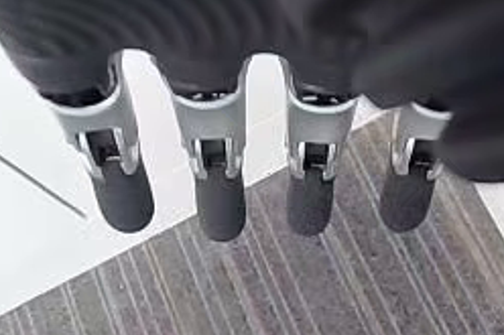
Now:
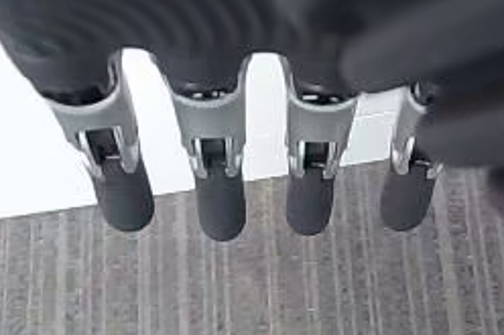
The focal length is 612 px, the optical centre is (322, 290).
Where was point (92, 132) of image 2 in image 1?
on the gripper
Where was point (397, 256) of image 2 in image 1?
[207, 317]
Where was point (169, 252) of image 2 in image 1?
out of view
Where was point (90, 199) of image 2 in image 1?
out of view
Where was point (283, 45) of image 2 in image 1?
on the gripper
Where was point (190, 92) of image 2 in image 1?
on the gripper
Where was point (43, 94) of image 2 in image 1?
on the gripper
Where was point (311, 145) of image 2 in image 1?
on the gripper
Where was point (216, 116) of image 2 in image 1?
on the gripper
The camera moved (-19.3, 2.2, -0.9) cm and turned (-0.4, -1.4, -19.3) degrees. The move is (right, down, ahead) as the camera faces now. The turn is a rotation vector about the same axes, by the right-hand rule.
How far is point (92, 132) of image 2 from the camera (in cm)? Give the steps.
Same point in image 1: it moves with the camera, so can't triangulate
Estimated depth: about 11.3 cm
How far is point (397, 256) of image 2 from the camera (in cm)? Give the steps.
Same point in image 1: (207, 317)
Lens distortion: small
Without the rotation = (207, 317) rotated by (0.4, 1.4, 19.3) degrees = (220, 276)
Disparity in x = 220 - 397 = -177 px
Pixels from centre = 220 - 322 = -102 px
Depth = (focal length * move right - pixels from centre * move ahead) / disparity = (612 * (-19.3) - (-102) * (-0.9)) / (-177) = (-11811.6 - 91.8) / (-177) = -11903.4 / (-177) = 67.3 cm
